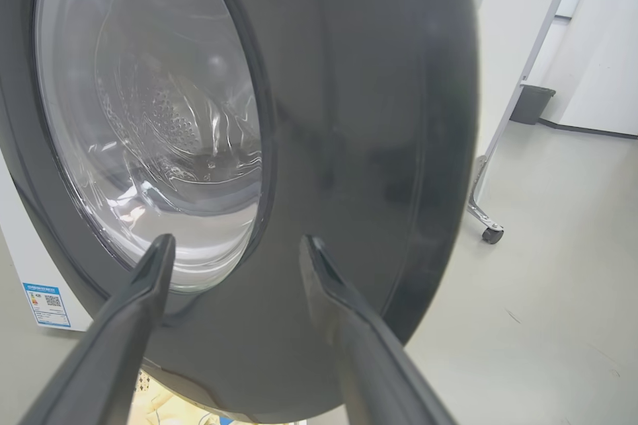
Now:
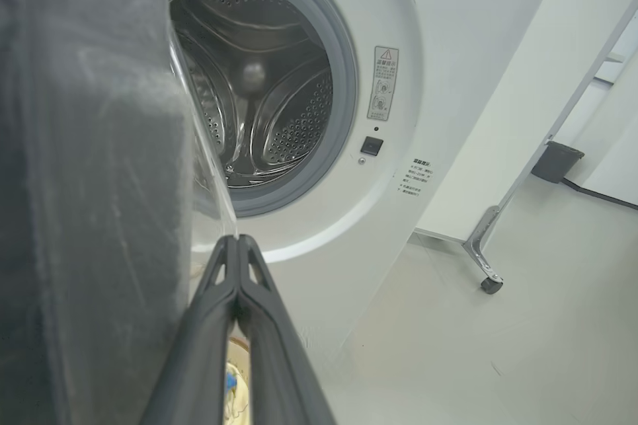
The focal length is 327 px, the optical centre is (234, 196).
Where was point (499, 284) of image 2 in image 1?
[500, 232]
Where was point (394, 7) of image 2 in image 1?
out of view
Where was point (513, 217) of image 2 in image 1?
[499, 164]
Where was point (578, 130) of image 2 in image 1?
[545, 69]
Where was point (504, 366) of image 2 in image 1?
[520, 313]
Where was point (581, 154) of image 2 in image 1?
[552, 92]
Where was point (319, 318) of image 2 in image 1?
hidden
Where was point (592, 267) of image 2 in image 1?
[584, 199]
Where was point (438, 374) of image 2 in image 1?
[458, 333]
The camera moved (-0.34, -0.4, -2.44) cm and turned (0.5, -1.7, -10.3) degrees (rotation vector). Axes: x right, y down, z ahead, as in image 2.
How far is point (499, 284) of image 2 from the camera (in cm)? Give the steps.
In image 1: (500, 232)
Lens distortion: too large to triangulate
Estimated depth ~ 101.0 cm
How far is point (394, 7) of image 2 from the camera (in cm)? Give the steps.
In image 1: out of view, so can't triangulate
Estimated depth ~ 33.4 cm
